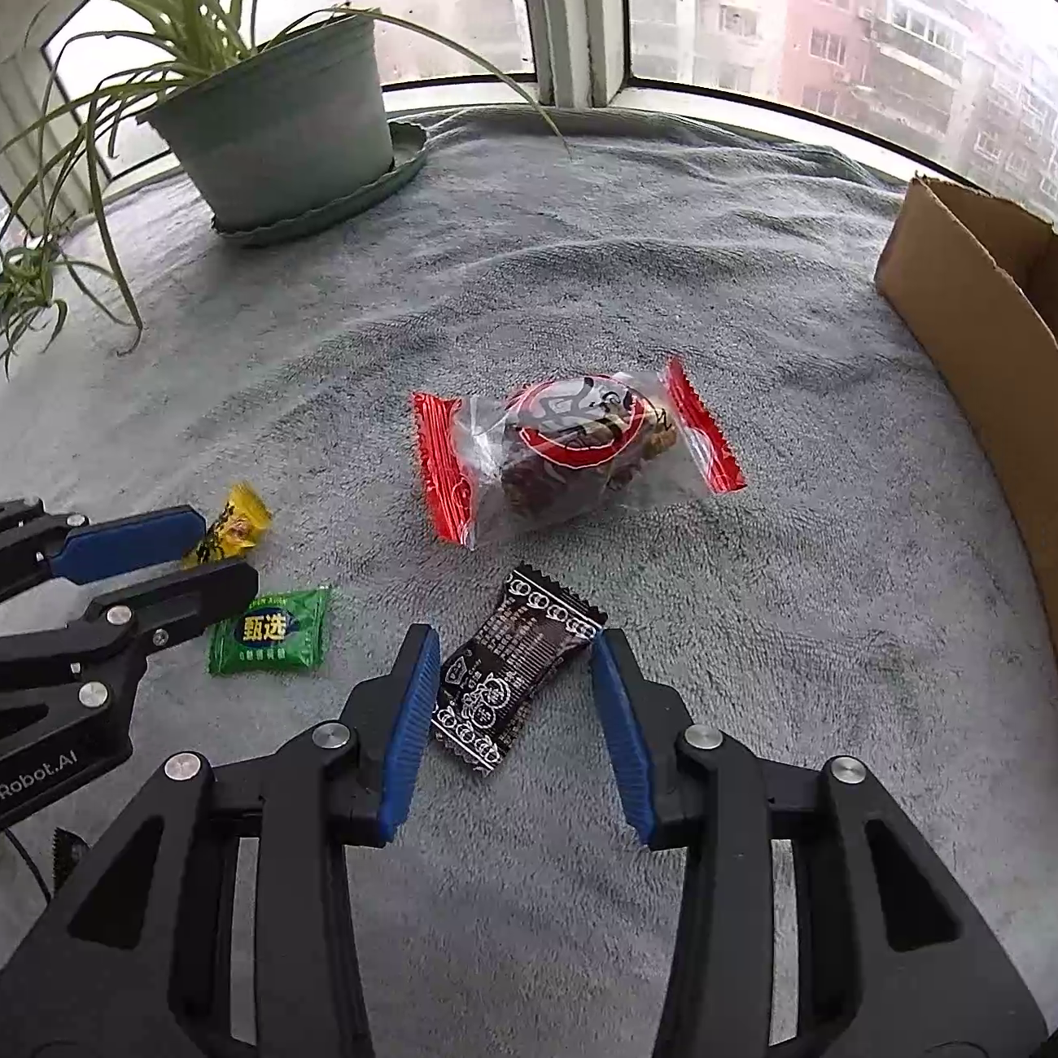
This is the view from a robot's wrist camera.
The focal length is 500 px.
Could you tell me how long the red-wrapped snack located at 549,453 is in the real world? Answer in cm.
about 7.9 cm
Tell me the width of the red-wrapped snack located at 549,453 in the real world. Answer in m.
about 0.035 m
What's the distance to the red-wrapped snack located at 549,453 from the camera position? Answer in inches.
about 4.6 in
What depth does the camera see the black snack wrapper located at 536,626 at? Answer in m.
about 0.122 m
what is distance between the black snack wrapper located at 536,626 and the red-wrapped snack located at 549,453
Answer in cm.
about 4.2 cm
